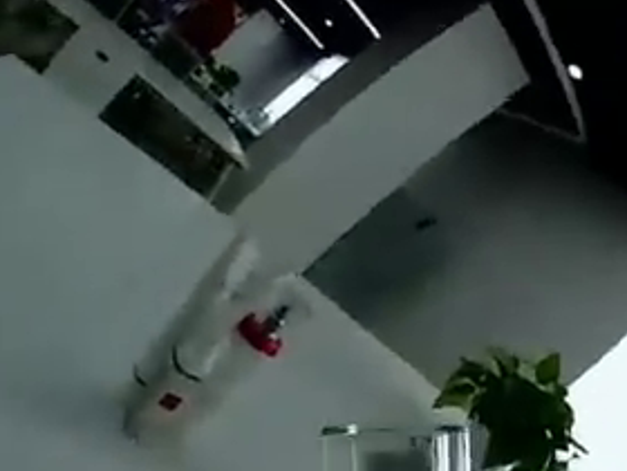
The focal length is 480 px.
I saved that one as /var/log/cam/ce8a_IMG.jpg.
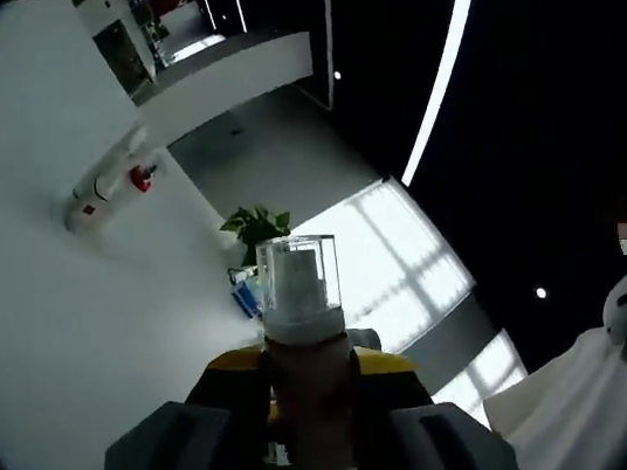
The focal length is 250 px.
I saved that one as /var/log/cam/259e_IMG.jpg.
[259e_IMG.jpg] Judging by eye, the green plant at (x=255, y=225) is 3.8ft from the camera.
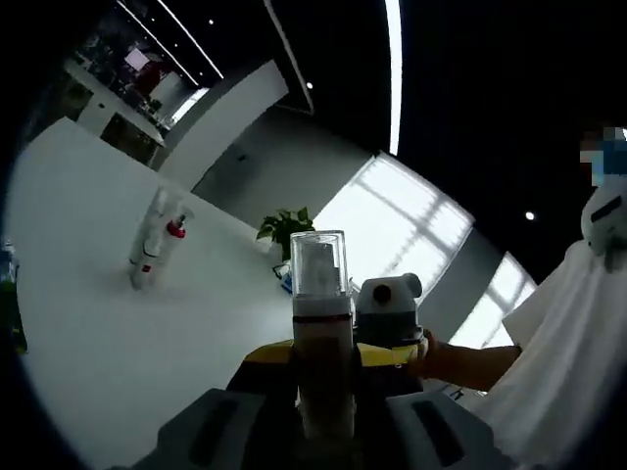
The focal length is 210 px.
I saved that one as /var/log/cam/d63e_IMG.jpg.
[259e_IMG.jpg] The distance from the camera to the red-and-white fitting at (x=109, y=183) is 0.8ft.
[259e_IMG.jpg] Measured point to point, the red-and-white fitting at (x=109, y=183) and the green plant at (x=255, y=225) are 3.1ft apart.
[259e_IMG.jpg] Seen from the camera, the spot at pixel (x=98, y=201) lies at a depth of 0.8ft.
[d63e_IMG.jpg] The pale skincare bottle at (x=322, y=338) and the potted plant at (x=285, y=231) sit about 3.6ft from each other.
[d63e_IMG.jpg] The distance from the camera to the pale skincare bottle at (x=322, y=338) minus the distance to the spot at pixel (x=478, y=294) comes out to -7.0ft.
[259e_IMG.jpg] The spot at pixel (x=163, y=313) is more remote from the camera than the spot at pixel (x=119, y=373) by 0.6ft.
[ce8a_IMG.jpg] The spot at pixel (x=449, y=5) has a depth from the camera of 9.3ft.
